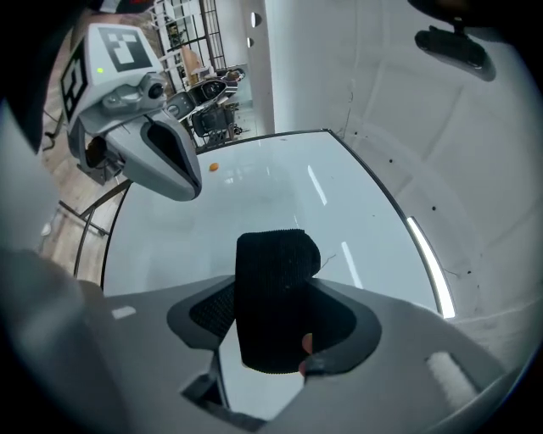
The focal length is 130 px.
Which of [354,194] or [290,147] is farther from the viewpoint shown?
[290,147]

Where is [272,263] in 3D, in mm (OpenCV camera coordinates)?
(0, 39, 99)

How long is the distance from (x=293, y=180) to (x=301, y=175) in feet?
0.085

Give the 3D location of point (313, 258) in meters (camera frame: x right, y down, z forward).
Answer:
(0.035, 0.038, 0.104)

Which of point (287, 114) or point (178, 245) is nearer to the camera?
point (178, 245)

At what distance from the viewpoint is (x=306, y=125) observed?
311.6 cm

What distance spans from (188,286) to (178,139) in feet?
0.487

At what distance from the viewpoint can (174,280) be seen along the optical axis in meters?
0.205

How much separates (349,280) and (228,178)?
36.3 cm

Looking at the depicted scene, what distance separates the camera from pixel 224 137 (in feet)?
10.468

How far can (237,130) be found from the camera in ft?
13.157

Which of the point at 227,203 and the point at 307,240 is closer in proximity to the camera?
the point at 307,240

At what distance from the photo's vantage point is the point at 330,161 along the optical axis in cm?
35.0

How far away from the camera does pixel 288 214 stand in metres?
0.268

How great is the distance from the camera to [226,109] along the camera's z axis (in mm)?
2428

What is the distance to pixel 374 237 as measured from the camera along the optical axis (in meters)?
0.229

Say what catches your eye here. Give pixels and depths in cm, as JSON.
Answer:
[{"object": "eraser", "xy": [277, 289], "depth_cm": 9.3}]

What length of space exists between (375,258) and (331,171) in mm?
242
